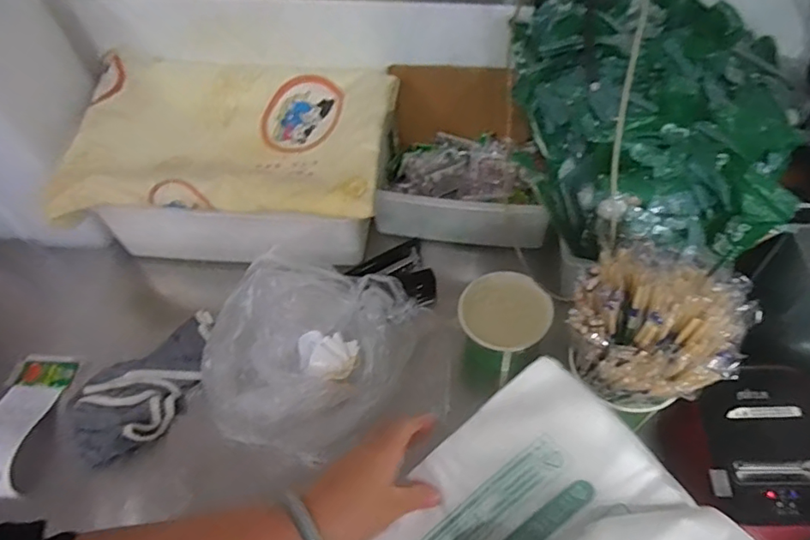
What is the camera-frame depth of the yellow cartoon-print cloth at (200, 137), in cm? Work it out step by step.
Edge pixels: (74, 135), (387, 135)
Real size across the line of sight ≈ 38.9 cm
Apparent size = 387 − 74 = 313 px
Focal length ≈ 530 px
Depth = focal length × real size / apparent size = 530 × 38.9 / 313 = 65.9 cm
